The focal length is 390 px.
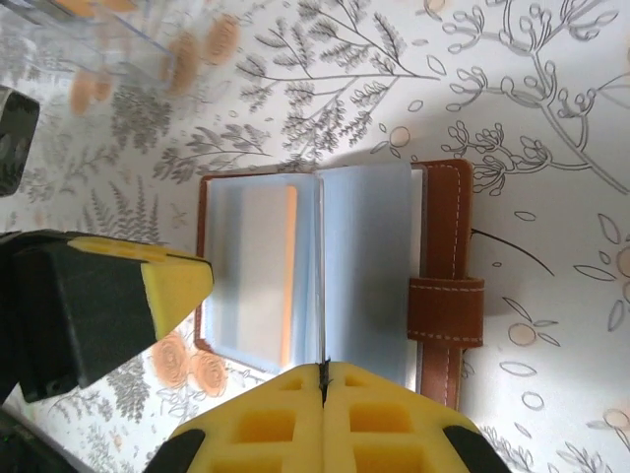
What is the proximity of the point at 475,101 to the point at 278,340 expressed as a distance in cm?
13.2

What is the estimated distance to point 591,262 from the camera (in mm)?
123

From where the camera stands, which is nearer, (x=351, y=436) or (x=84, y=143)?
(x=351, y=436)

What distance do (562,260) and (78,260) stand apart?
0.176 metres

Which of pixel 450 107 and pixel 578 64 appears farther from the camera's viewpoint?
pixel 450 107

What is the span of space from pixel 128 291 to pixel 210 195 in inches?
3.02

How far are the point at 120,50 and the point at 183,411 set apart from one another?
0.897 ft

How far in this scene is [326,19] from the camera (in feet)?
0.610

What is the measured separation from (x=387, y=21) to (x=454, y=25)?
0.101 ft

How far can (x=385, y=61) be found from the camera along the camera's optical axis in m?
0.167

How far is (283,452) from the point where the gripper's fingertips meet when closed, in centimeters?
3.6

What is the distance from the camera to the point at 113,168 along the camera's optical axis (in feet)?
0.994

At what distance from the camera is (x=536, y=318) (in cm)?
13.2

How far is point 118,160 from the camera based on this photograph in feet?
0.978

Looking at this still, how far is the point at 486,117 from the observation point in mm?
142

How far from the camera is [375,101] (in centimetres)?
17.0

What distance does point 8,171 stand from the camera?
0.527 ft

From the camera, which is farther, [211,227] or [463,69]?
[211,227]

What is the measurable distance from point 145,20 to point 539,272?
305 mm

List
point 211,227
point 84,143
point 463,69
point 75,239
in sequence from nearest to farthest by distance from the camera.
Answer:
point 463,69 → point 75,239 → point 211,227 → point 84,143

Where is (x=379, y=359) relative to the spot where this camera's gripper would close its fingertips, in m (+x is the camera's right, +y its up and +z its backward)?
(0.021, -0.010, -0.048)

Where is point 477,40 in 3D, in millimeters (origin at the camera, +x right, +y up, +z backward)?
(61, 74, -145)

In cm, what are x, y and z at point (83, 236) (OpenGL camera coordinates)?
(-11.3, 0.0, -18.4)

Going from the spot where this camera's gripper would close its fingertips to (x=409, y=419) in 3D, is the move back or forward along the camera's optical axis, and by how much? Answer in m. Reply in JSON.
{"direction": "back", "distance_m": 0.026}

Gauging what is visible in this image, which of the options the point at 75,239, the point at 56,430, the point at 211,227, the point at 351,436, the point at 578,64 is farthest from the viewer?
the point at 56,430

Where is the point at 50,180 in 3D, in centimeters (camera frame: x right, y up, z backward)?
(-26.3, 5.5, -37.5)

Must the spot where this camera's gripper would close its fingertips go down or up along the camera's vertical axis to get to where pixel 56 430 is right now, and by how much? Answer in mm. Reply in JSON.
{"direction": "down", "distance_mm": 146}
